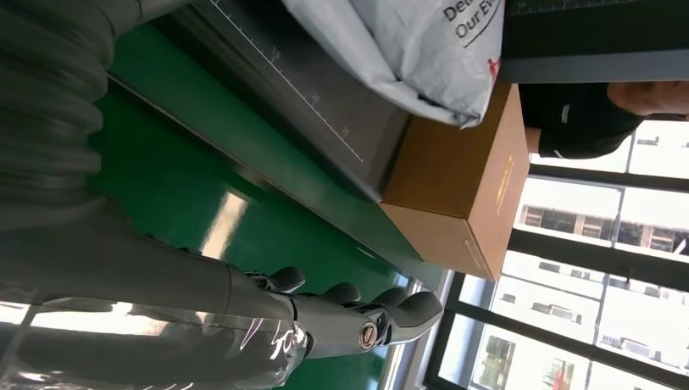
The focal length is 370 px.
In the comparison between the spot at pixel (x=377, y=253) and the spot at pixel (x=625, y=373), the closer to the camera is the spot at pixel (x=377, y=253).
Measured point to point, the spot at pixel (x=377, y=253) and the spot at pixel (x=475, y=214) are 14.4 centimetres apart.
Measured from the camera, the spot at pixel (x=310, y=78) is 28.8 centimetres away.
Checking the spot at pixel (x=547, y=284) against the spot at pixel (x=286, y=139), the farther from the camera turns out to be the spot at pixel (x=547, y=284).
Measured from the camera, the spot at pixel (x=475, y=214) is 40.6 centimetres away.
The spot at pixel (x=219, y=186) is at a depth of 30.4 centimetres.
